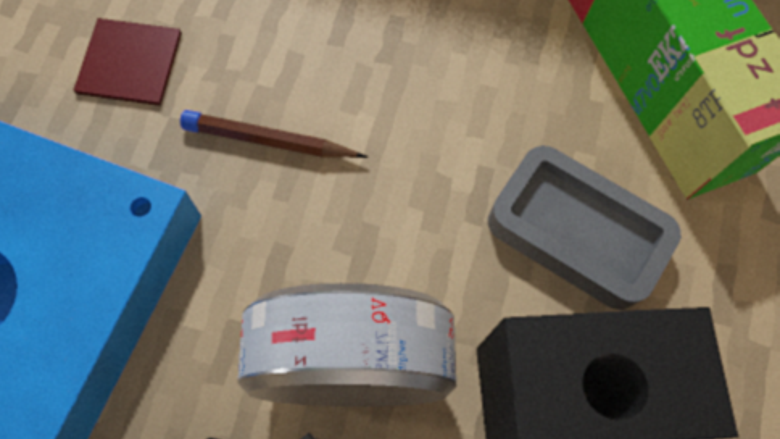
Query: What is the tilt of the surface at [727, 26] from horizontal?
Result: About 0°
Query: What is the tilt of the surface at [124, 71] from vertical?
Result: About 90°
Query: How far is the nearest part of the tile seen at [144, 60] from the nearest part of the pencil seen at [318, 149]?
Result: About 1.7 cm
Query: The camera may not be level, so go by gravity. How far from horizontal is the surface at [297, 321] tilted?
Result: About 23°
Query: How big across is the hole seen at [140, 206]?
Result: About 1.0 cm
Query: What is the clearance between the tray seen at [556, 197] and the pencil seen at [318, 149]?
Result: About 6.7 cm
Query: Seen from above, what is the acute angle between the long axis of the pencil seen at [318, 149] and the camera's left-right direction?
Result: About 12°
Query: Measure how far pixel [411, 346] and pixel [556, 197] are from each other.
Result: About 13.7 cm
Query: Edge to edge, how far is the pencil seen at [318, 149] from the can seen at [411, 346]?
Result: About 8.8 cm
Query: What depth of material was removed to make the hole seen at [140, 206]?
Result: About 0.7 cm
